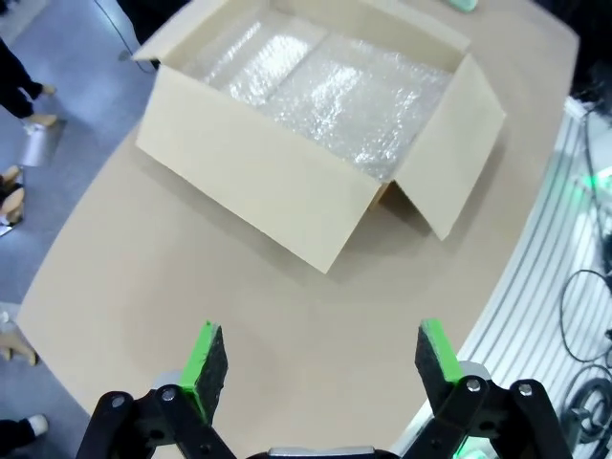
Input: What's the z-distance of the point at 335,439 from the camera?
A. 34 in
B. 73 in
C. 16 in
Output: C. 16 in
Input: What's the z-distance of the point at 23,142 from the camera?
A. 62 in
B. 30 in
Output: A. 62 in
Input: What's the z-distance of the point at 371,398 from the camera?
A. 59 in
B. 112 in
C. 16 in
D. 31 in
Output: C. 16 in
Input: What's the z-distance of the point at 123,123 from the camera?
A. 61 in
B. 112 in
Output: A. 61 in
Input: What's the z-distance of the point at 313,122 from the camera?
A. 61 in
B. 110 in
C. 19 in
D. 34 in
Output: C. 19 in
